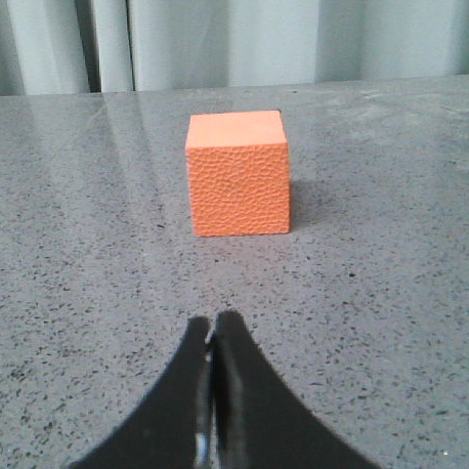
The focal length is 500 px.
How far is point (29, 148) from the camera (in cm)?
48.0
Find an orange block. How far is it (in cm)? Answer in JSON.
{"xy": [237, 185], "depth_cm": 29.6}
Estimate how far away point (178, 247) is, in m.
0.305
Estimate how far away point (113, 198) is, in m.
0.372
